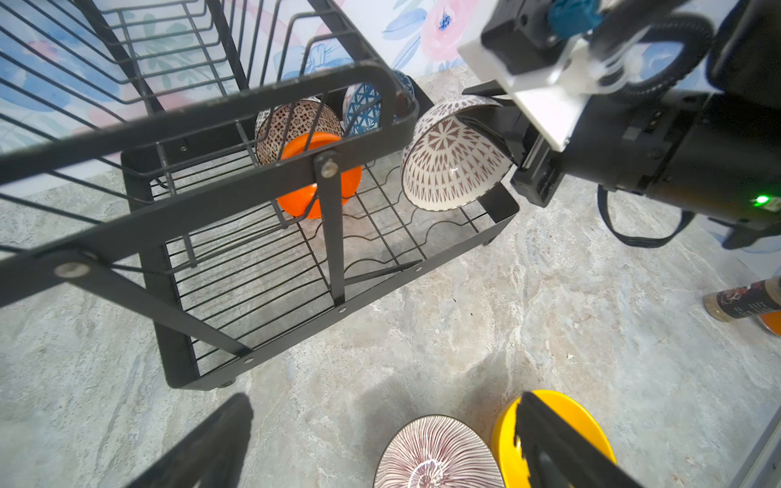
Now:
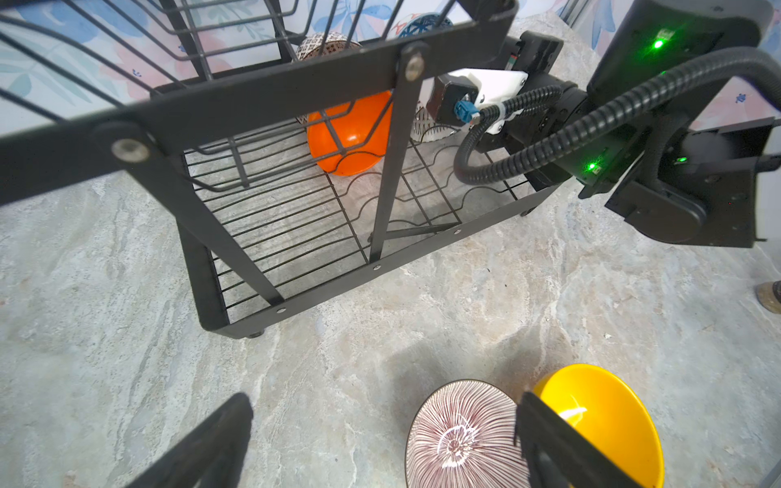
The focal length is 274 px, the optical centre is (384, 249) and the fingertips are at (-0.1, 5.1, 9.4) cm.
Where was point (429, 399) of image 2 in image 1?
[396, 438]
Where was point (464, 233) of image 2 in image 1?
[428, 268]
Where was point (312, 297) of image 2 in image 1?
[280, 343]
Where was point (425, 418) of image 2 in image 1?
[394, 456]
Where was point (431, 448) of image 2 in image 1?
[402, 486]
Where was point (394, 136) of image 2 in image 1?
[326, 214]
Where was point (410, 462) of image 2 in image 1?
out of view
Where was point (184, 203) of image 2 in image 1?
[129, 295]
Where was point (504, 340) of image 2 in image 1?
[472, 369]
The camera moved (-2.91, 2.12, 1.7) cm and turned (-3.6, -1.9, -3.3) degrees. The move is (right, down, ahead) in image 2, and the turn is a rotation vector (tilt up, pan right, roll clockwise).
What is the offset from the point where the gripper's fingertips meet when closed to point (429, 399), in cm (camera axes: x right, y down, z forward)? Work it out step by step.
Match in image 1: (396, 438)
Lens distortion: small
Without the rotation = (396, 438) rotated by (3.6, 1.9, 3.3) degrees = (394, 414)
Disparity in x = 394 - 429 = -35 px
Pixels from centre = 394 - 384 = 10 px
Depth = (focal length × move right - pixels from centre × move ahead) / disparity = (274 × (-2.91) - 10 × 1.7) / (-35) = (-797.34 - 17) / (-35) = -814.34 / (-35) = 23.3 cm
Right of the camera ≈ 3.8 cm
Down from the camera ≈ 12.0 cm
From the fingertips = (right, down, depth) - fingertips = (3.8, 12.0, 23.3) - (-0.1, 5.1, 9.4) = (3.9, 6.9, 13.9) cm
Would the fingertips close on that exact spot? no
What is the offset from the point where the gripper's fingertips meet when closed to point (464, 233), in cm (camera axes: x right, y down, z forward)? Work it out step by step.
Match in image 1: (428, 268)
Lens distortion: small
Without the rotation = (428, 268) rotated by (3.6, 1.9, 3.3) degrees = (437, 254)
Disparity in x = 437 - 464 = -27 px
Pixels from centre = 437 - 384 = 53 px
Depth = (focal length × move right - pixels from centre × move ahead) / disparity = (274 × (-2.91) - 53 × 1.7) / (-27) = (-797.34 - 90.1) / (-27) = -887.44 / (-27) = 32.9 cm
Right of the camera = (x - centre x) × depth / focal length = (464 - 384) × 32.9 / 274 = 9.6 cm
Down from the camera = (y - centre y) × depth / focal length = (233 - 249) × 32.9 / 274 = -1.9 cm
From the fingertips = (right, down, depth) - fingertips = (9.6, -1.9, 32.9) - (-0.1, 5.1, 9.4) = (9.7, -7.0, 23.5) cm
Would the fingertips close on that exact spot? no
